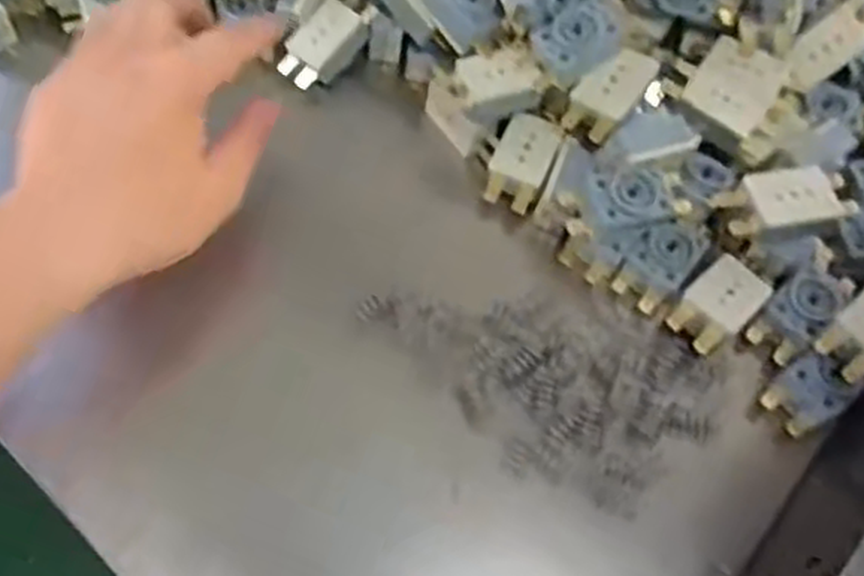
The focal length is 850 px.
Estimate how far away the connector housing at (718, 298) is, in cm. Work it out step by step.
Edges: (756, 274), (691, 346)
Real span ≈ 4.4 cm
Span in the image = √((756 − 691)² + (346 − 274)²) = 97 px
Distance from the camera = focal length × real span ÷ span in the image = 850 × 4.4 ÷ 97 = 38.6 cm
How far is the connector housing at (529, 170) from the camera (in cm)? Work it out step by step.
Edges: (533, 114), (494, 202)
Real span ≈ 4.8 cm
Span in the image = √((533 − 494)² + (202 − 114)²) = 96 px
Distance from the camera = focal length × real span ÷ span in the image = 850 × 4.8 ÷ 96 = 42.5 cm
